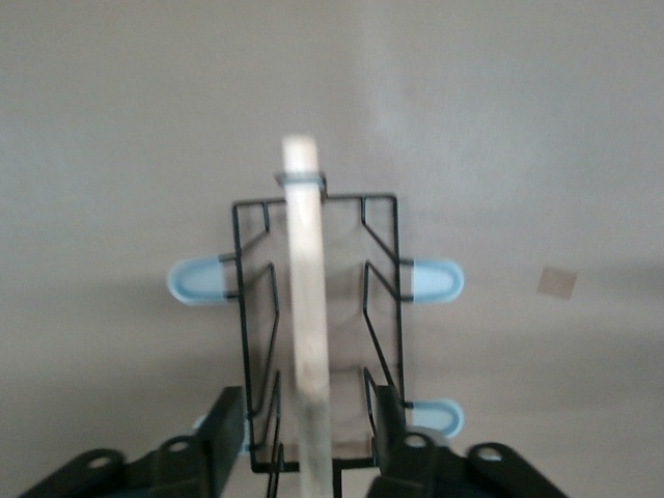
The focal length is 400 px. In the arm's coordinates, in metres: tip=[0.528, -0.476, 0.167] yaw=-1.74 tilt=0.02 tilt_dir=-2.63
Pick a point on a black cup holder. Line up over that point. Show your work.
Black cup holder: pixel (400, 342)
Spot straight below the gripper: (314, 369)
Gap right in the image ≈ 0.066 m
Gap up in the image ≈ -0.032 m, ignoring height (the point only appears above the landing spot because of the viewpoint)
Image right, in the arm's axes = (cos(yaw), sin(yaw)) = (cos(-1.74), sin(-1.74)) = (-0.168, -0.986)
Image up, in the arm's axes = (-sin(yaw), cos(yaw)) = (0.986, -0.168)
Move = gap right × image right + gap up × image up = 0.066 × (-0.168, -0.986) + (-0.032) × (0.986, -0.168) = (-0.043, -0.060) m
Target = tip + move = (0.528, -0.476) + (-0.043, -0.060) = (0.485, -0.536) m
Distance to move = √((-0.043)² + (-0.060)²) = 0.074 m
Lined up already (within 0.02 m)? 0.074 ≥ 0.02, so no
